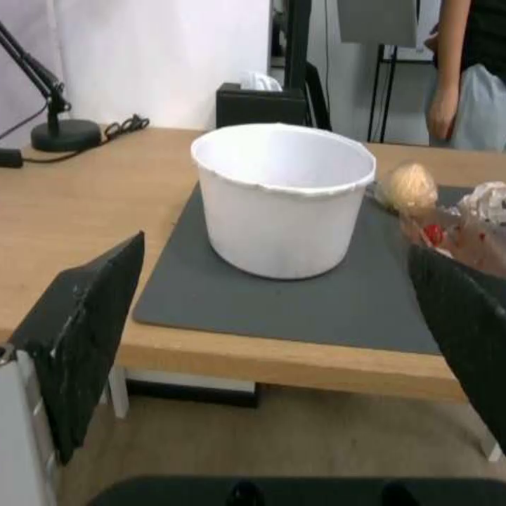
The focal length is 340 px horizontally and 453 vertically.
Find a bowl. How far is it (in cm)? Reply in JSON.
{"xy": [282, 200], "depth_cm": 34.0}
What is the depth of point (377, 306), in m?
0.363
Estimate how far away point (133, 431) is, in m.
1.180
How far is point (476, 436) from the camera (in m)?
1.225
